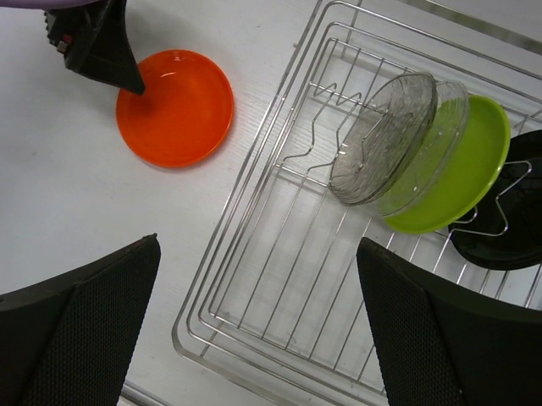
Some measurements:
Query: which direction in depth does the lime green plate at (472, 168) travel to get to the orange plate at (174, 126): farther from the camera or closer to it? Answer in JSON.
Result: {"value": "farther"}
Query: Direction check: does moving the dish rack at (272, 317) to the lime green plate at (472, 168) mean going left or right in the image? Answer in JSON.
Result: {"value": "right"}
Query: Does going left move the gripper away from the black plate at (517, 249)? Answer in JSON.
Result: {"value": true}
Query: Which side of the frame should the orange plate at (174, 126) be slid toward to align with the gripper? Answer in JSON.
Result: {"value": "right"}
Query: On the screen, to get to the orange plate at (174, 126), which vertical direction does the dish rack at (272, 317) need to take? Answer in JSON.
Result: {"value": "up"}
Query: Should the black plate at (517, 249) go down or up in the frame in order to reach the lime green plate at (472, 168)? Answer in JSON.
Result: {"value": "up"}
